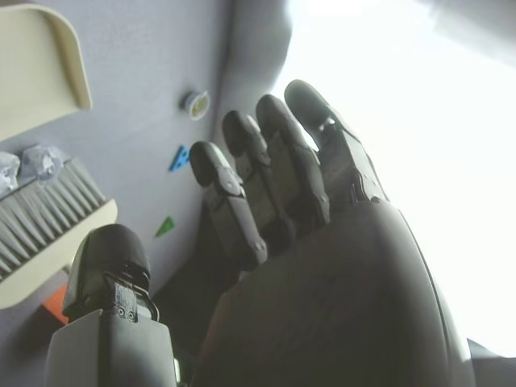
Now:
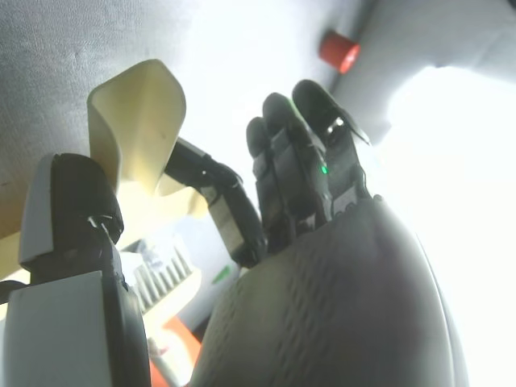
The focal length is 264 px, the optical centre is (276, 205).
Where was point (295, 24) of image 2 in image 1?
out of view
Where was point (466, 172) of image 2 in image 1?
[362, 70]
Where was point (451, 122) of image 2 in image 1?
[340, 18]
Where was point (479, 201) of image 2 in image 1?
[378, 99]
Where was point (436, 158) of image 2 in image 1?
[335, 61]
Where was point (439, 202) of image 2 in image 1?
[346, 109]
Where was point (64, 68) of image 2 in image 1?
out of view
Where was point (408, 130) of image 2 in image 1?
[306, 35]
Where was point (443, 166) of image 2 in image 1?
[342, 68]
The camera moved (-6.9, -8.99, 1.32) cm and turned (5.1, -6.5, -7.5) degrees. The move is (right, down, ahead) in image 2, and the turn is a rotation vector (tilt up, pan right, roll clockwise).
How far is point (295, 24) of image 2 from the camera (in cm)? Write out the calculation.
In image 1: out of view, so can't triangulate
Depth by eye: about 23.6 cm
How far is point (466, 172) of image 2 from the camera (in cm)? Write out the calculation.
In image 1: (362, 70)
Lens distortion: small
Without the rotation = (362, 70) rotated by (-5.1, 6.5, 7.5) degrees = (408, 107)
Disparity in y = 107 - 172 = -65 px
Pixels from centre = 107 - 205 = -98 px
Depth = (focal length * move down - pixels from centre * move ahead) / disparity = (264 * (-8.99) - (-98) * 1.32) / (-65) = (-2373.36 - (-129.36)) / (-65) = -2244 / (-65) = 34.5 cm
